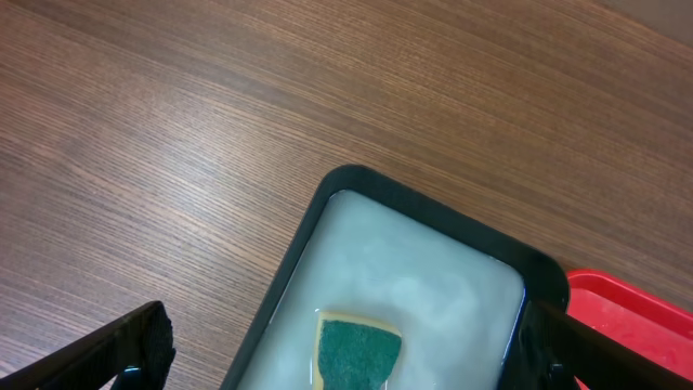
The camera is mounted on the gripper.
the sponge located at (357, 341) lateral offset from jaws = 0.8 cm to the right
end effector lateral offset to the red tray located at (626, 313) = 22.4 cm to the right
approach-axis distance from the gripper tips to the red tray located at (626, 313) = 13.8 cm
forward TCP travel left to the sponge located at (357, 341) = 8.9 cm
Wrist image vertical direction from the gripper axis for the sponge located at (357, 341) = down
